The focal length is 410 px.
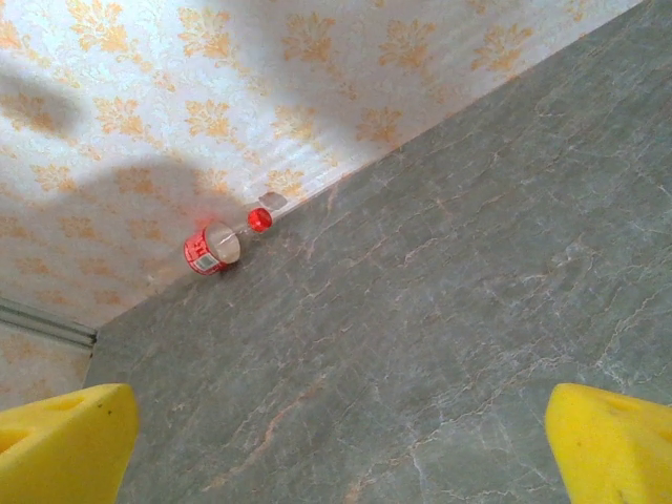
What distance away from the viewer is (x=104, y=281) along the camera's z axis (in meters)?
0.68

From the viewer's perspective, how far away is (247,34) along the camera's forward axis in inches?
14.96

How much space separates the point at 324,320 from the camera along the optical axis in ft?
1.40

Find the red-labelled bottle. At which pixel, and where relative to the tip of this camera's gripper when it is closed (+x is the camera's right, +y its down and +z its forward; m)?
(210,250), offset (-0.171, -0.033, 0.447)

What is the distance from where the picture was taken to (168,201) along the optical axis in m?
0.55

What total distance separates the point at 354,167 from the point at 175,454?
1.307 ft

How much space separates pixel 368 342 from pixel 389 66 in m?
0.27

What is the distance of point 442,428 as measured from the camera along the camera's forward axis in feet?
0.99

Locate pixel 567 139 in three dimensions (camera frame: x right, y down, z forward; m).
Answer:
(0.197, -0.095, 0.352)

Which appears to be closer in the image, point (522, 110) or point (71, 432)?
point (71, 432)

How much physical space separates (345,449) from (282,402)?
91 mm

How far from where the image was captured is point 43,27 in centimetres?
36.7

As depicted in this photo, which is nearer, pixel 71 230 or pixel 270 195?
pixel 270 195

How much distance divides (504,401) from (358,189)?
28.8 centimetres

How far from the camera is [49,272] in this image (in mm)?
655

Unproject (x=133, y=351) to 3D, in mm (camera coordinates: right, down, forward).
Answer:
(-326, 162, 644)

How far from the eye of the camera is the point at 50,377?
2.441 feet

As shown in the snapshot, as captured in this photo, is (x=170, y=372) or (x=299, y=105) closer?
(x=299, y=105)
